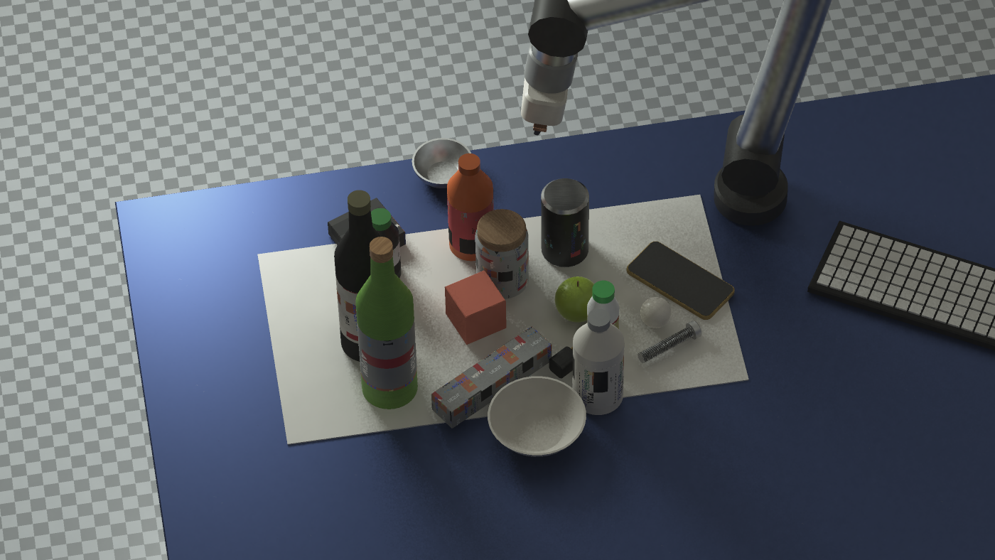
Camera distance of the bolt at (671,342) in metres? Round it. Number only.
4.8
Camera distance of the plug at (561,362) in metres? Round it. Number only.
4.8
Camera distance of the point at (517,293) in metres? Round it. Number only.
4.9
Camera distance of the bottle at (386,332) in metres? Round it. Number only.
4.7
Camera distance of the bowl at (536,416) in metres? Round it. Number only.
4.8
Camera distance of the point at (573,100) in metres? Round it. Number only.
6.1
